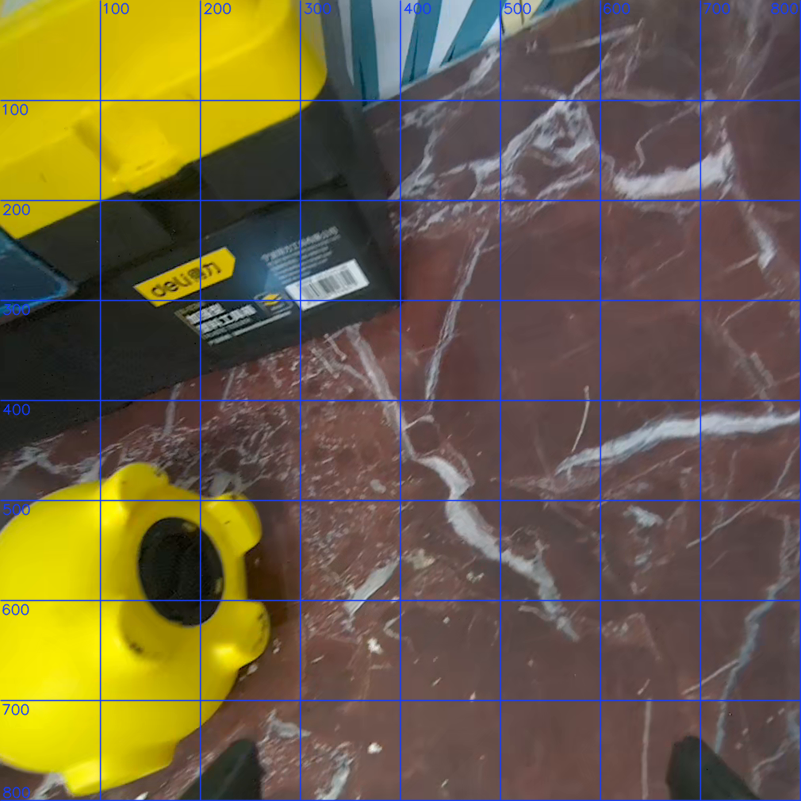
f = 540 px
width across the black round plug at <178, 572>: 3.5 centimetres
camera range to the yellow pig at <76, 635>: 19.1 centimetres
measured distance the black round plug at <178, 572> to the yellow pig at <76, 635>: 4.2 centimetres
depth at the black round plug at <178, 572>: 22.7 centimetres
